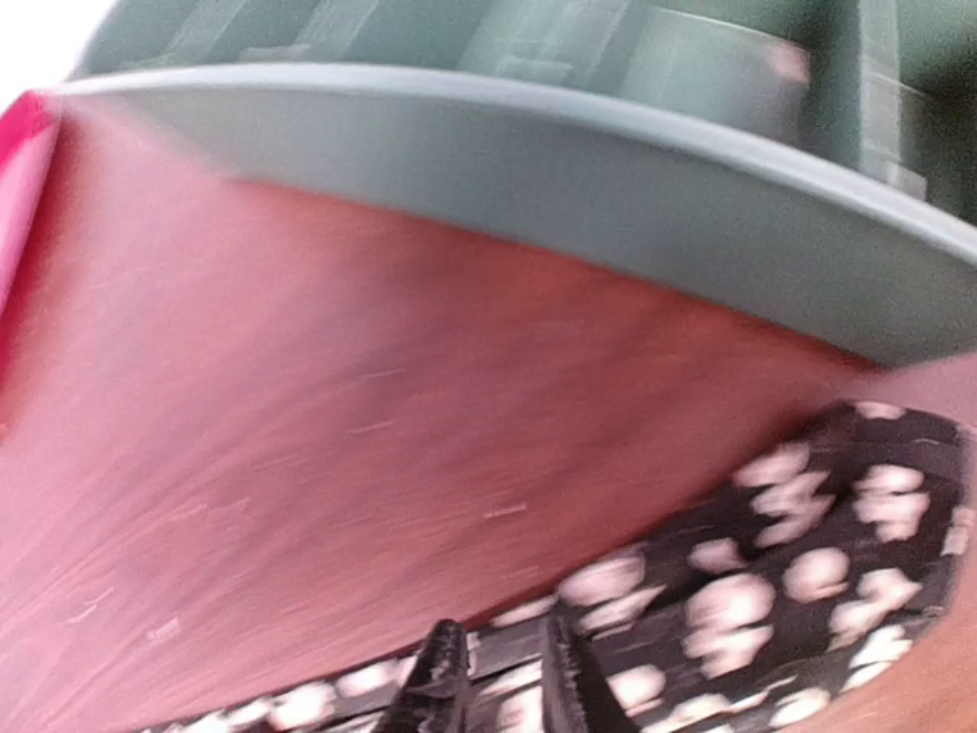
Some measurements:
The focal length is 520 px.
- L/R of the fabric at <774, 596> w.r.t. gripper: right
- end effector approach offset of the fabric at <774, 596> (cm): 1.2
